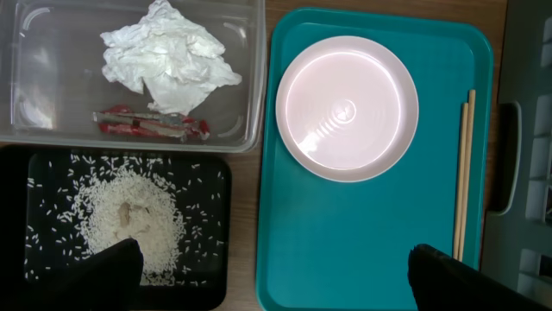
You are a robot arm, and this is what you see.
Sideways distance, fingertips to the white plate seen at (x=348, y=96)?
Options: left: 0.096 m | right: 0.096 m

right: 0.096 m

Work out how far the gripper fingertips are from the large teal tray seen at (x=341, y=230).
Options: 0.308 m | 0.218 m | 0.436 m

0.308 m

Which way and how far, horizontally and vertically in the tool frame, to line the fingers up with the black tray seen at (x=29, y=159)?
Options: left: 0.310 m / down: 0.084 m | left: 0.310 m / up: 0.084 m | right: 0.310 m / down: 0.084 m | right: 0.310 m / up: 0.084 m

left: 0.310 m / down: 0.084 m

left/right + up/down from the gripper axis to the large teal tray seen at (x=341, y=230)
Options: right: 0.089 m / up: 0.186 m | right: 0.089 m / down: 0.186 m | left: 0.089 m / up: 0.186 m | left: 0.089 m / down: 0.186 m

right: 0.089 m / down: 0.186 m

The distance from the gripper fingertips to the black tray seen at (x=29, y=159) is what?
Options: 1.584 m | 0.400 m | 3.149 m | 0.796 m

0.400 m

